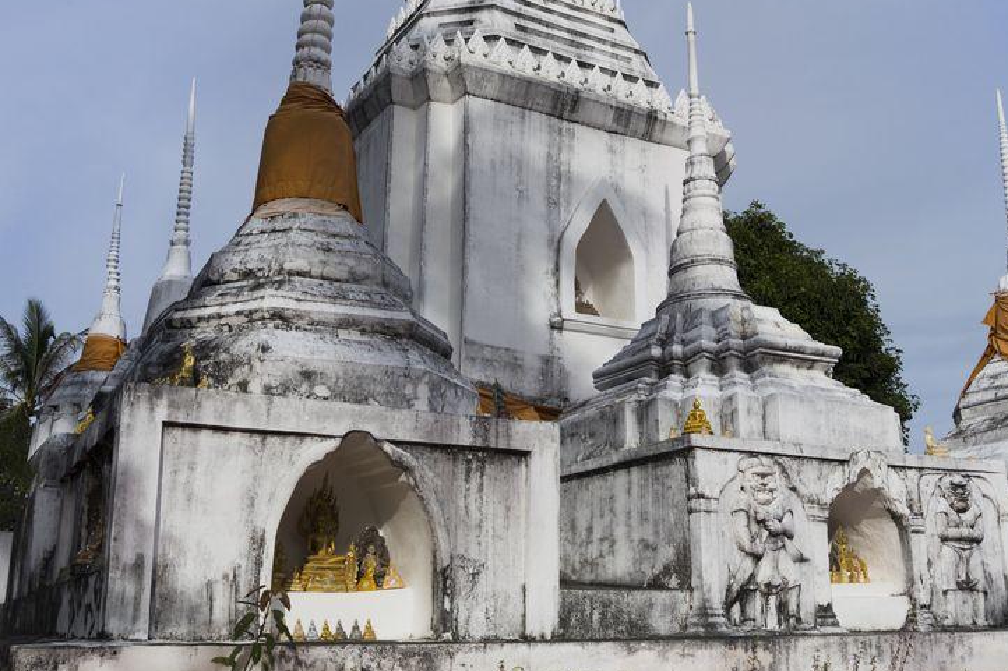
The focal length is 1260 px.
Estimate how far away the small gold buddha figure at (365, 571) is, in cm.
851.6
